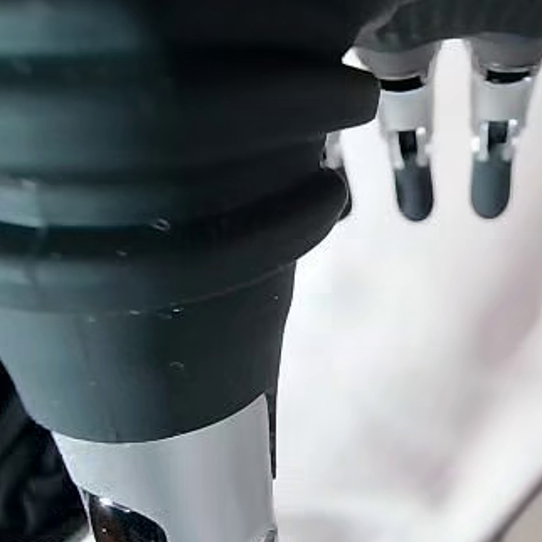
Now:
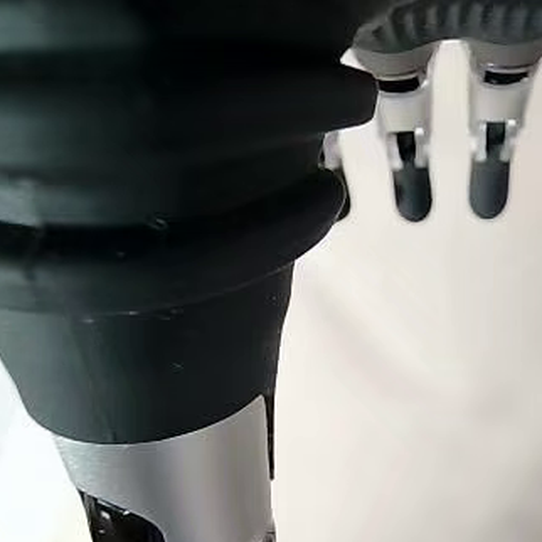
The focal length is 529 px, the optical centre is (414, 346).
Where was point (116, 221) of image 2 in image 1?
on the gripper
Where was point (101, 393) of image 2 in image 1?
on the gripper
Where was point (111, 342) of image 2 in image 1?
on the gripper
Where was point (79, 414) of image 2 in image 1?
on the gripper
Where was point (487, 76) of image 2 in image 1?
on the gripper
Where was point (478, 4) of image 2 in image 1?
on the gripper
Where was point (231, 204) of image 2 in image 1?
on the gripper
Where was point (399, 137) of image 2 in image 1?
on the gripper
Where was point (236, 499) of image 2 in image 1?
on the gripper
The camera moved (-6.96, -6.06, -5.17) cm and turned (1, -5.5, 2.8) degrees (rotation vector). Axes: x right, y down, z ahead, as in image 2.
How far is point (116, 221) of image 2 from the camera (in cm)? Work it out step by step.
Match in image 1: it moves with the camera, so can't triangulate
Depth: about 5.0 cm
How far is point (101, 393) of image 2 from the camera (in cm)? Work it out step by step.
Match in image 1: it moves with the camera, so can't triangulate
Depth: about 6.0 cm
